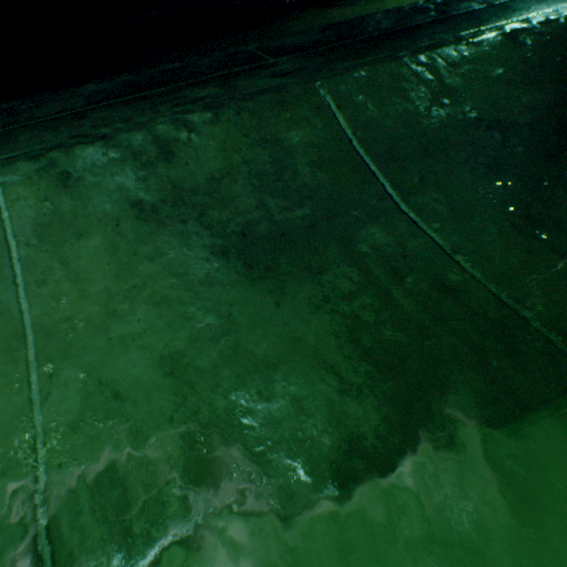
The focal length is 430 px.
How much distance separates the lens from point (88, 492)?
895 mm

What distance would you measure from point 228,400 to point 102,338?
0.40 m

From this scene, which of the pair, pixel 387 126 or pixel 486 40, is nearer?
pixel 387 126

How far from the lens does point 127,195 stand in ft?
4.58

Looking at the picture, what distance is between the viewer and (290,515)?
2.88 ft

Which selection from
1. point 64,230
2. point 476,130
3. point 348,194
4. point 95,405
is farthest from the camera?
point 476,130

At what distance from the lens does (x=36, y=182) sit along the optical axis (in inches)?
53.1

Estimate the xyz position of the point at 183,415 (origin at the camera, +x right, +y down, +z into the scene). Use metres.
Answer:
(-0.24, 0.32, 1.02)

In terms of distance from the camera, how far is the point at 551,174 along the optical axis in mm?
1636

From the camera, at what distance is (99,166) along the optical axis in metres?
1.41

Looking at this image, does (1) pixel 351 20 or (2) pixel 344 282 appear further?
(1) pixel 351 20

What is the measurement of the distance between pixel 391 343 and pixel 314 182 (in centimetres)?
65

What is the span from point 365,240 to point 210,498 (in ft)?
2.90

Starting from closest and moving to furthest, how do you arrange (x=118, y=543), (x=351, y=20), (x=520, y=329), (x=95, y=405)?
(x=118, y=543), (x=95, y=405), (x=520, y=329), (x=351, y=20)

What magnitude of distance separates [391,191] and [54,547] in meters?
1.39

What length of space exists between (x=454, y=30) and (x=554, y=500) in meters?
1.97

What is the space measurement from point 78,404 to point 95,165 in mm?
826

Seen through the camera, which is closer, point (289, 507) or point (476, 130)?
point (289, 507)

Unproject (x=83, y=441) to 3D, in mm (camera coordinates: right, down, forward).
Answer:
(-474, 373, 971)

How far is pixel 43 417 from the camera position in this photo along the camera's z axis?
1.00m

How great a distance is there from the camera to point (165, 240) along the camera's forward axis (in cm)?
135

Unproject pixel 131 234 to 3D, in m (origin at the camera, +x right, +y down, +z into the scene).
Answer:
(-0.50, -0.16, 1.34)

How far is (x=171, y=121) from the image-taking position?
5.02 feet
